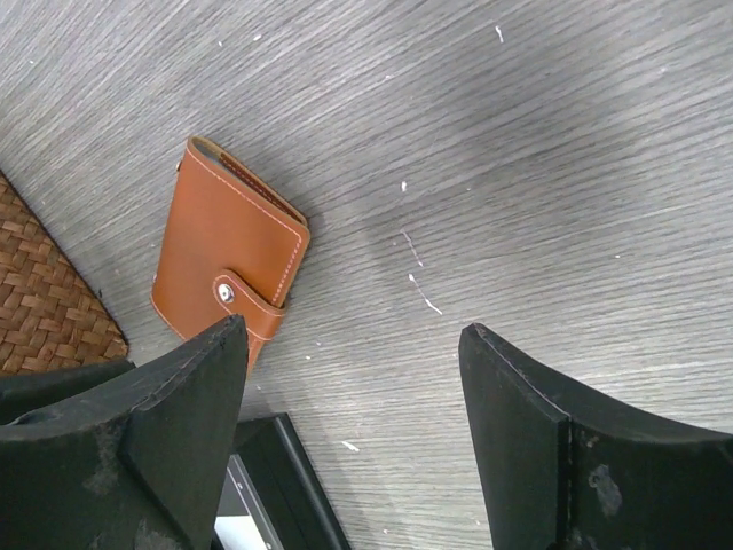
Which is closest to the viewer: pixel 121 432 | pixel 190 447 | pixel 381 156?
pixel 121 432

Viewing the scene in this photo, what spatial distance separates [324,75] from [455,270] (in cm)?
9.5

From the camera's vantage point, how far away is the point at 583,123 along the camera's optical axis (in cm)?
16.1

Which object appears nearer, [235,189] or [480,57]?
[480,57]

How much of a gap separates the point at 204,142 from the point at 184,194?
2.6cm

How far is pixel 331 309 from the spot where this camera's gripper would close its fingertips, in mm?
86

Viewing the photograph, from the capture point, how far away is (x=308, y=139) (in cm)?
21.3

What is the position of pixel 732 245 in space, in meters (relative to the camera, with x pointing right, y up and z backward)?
(0.112, 0.009, -0.151)

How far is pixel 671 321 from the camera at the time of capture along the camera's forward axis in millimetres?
165

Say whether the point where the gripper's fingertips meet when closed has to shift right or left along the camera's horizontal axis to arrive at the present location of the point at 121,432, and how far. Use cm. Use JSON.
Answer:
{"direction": "left", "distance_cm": 3.2}

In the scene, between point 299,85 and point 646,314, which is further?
point 299,85

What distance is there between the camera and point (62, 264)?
12.94 inches

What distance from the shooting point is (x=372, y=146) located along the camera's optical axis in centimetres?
20.0

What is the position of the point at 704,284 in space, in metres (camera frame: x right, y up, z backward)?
(0.108, -0.003, -0.157)

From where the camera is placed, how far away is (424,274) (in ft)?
0.67

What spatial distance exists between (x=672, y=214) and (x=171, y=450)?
157 mm

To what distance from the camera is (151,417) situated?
0.267 feet

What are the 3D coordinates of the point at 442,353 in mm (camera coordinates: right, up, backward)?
(32, -34, -212)

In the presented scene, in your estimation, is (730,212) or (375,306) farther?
(375,306)

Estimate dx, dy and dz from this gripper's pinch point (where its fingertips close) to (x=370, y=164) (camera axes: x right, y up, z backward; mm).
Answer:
(6, 62, -53)

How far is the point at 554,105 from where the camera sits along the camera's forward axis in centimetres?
16.3

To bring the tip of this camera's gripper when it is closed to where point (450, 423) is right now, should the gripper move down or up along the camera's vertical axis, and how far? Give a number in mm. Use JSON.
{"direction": "down", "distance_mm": 49}

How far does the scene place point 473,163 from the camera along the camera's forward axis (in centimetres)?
18.2

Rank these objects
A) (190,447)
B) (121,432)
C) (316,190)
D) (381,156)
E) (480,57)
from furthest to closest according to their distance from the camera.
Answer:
(316,190) > (381,156) > (480,57) > (190,447) > (121,432)

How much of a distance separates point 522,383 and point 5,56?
0.36 metres

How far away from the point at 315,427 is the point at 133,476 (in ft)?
0.64
